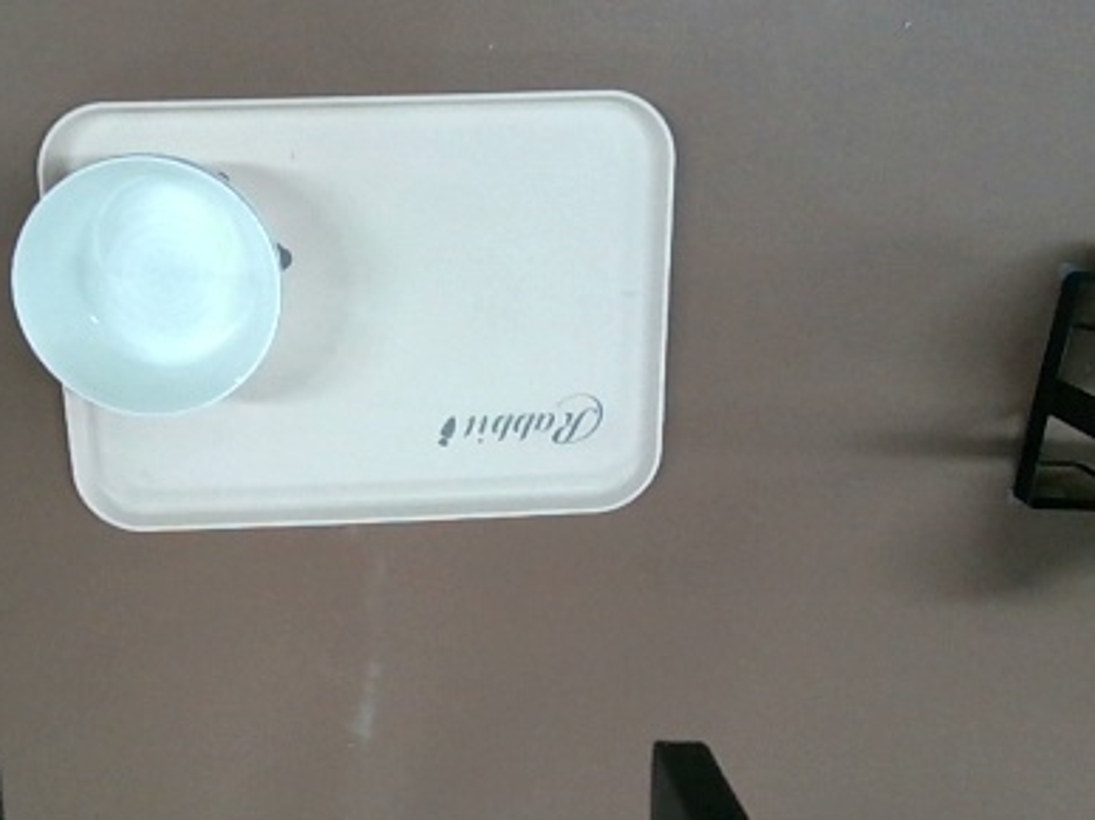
Determine whether the white bowl seen at x=145, y=275 is wider than 7 cm.
1. No
2. Yes
-> 2
How far does the white bowl seen at x=145, y=275 lie from the point of view of this shot?
1. 53.0 cm
2. 92.9 cm
-> 1
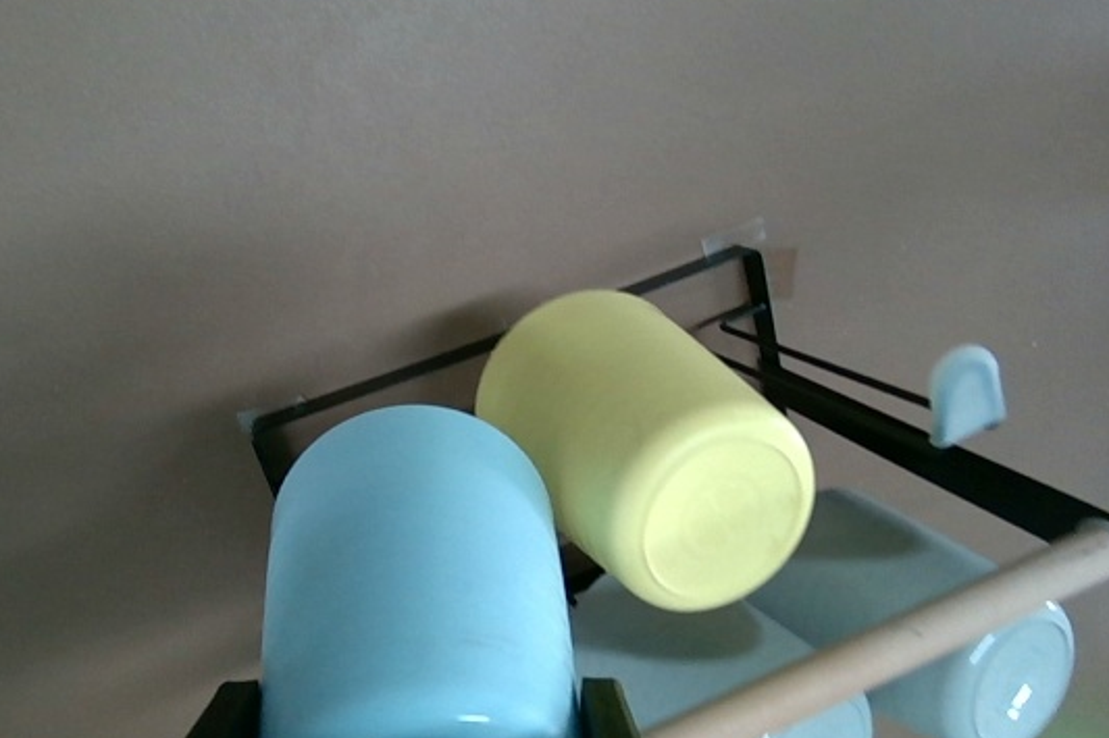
Determine whether the yellow cup seen at x=677, y=475 is wider than 10 cm.
1. No
2. Yes
-> 1
How far does the yellow cup seen at x=677, y=475 lie from the point of view of this shot?
1. 8.8 cm
2. 4.0 cm
3. 41.8 cm
4. 19.2 cm
-> 4
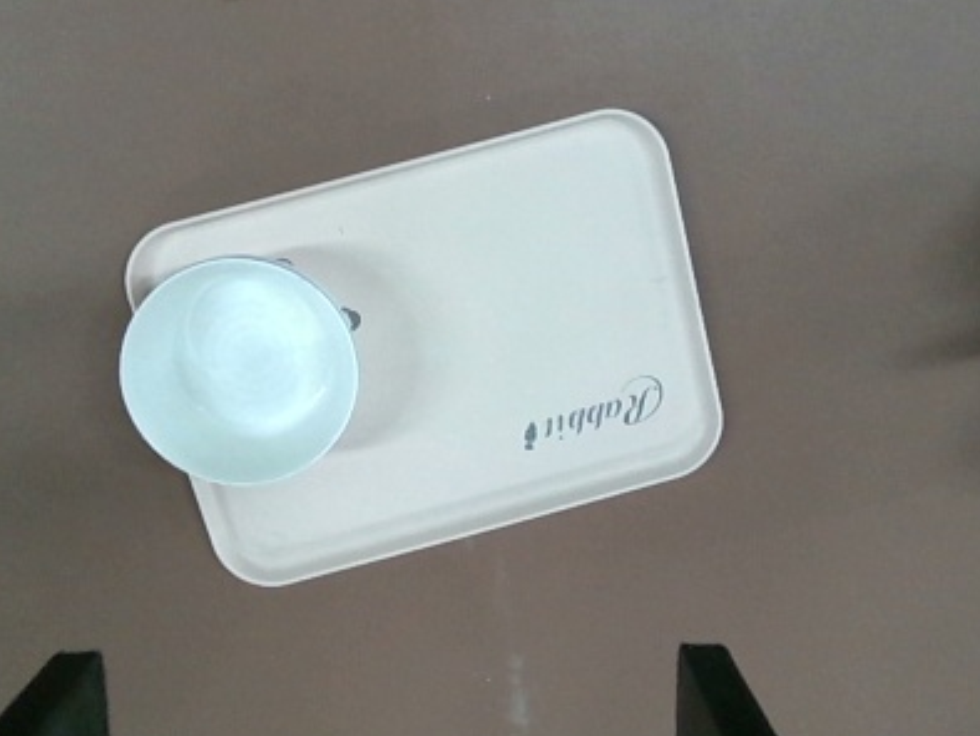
How far does the white bowl seen at x=237, y=359 lie from the point of view of this shot?
1. 27.9 cm
2. 52.9 cm
-> 2
